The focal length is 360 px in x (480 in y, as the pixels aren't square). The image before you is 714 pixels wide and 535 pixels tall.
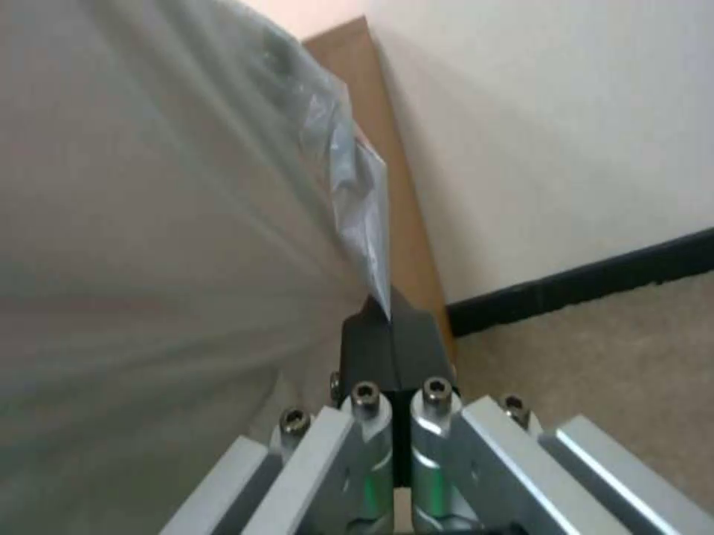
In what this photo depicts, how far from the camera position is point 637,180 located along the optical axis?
519 millimetres

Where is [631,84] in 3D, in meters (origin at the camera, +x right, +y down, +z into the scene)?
(0.362, -0.183, 0.474)

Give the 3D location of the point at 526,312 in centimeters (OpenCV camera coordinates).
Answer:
(29.2, 5.7, 62.5)

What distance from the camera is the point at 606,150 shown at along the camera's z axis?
0.511 m

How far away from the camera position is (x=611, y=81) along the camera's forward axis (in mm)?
478

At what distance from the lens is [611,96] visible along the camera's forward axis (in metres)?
0.484

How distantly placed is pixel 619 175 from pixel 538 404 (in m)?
0.276

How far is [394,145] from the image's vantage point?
0.519 meters

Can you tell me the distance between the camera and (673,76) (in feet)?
1.520

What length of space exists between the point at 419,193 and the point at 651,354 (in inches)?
14.25

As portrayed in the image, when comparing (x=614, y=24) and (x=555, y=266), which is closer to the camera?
(x=614, y=24)

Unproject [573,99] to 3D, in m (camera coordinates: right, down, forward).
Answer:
(0.296, -0.175, 0.494)

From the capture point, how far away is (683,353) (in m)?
0.471

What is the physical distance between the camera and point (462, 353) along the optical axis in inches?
25.11

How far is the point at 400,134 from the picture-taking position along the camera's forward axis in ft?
1.826

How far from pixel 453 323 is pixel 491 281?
91 millimetres

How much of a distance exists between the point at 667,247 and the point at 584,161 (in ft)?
0.549

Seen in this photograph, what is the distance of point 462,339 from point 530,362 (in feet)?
0.416

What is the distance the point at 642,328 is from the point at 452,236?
11.34 inches

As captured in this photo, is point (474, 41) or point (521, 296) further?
point (521, 296)

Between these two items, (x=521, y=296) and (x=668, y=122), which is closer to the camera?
(x=668, y=122)
